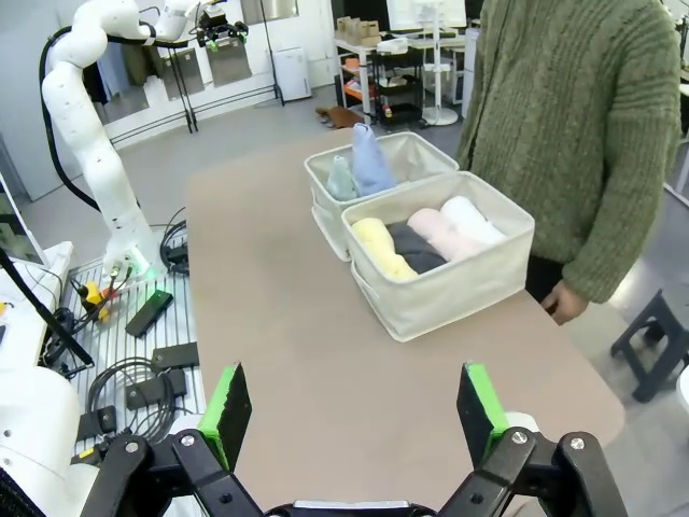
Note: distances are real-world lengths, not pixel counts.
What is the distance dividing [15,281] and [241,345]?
1.501 feet

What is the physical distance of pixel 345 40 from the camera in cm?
319.8

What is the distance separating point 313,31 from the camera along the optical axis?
3839 mm

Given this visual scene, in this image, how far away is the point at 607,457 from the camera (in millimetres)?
1160

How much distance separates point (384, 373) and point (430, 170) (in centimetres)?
49.2

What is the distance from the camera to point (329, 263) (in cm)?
79.1

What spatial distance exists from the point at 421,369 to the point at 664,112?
0.55 meters

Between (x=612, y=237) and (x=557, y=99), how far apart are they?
9.60 inches

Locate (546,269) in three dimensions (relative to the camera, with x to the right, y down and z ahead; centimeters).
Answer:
(41.9, 0.3, 74.0)

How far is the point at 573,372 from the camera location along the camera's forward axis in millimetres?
541

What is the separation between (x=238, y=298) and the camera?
745mm

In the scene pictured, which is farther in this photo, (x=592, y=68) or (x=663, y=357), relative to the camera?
(x=663, y=357)

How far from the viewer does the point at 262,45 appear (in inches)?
148.19

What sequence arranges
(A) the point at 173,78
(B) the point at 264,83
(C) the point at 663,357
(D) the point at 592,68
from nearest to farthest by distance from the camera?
(D) the point at 592,68, (C) the point at 663,357, (A) the point at 173,78, (B) the point at 264,83

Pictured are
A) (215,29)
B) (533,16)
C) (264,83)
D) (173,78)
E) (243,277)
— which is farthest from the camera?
(264,83)

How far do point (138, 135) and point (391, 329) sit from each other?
14.295 ft

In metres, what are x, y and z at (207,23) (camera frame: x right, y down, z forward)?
(-0.404, -0.717, 0.934)

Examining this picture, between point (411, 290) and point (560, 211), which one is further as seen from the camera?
point (560, 211)

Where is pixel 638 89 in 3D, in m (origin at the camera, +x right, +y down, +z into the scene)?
(0.429, -0.260, 0.409)

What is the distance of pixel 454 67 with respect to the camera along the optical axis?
3248 millimetres

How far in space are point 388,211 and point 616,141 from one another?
1.409 ft

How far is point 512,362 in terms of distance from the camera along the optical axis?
57.4cm
